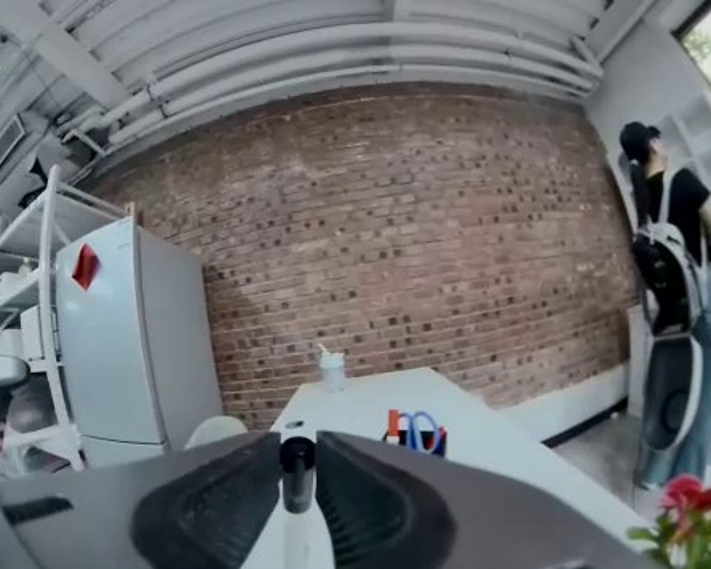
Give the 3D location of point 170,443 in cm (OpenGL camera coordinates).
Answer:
(-64.6, -57.5, -58.9)

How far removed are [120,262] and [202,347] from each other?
57.6cm

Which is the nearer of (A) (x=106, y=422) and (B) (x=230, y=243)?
(A) (x=106, y=422)

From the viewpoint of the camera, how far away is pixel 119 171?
1.249 m

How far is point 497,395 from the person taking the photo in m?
1.264

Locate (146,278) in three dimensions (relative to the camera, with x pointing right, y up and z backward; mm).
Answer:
(-751, 38, -672)

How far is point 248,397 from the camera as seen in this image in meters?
1.150

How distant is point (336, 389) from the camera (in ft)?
2.936

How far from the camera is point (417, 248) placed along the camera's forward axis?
1328 mm

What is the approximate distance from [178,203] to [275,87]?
962 millimetres

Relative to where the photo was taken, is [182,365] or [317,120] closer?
[182,365]

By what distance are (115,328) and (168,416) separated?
381 mm

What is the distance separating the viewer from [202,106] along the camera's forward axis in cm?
114.8

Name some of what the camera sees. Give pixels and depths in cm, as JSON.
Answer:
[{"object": "white fridge", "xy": [131, 346], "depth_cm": 57.2}, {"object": "red label", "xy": [83, 267], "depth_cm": 56.1}]

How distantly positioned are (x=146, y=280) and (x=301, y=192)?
934mm

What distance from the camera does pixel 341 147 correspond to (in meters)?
1.374

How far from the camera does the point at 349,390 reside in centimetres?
91.7
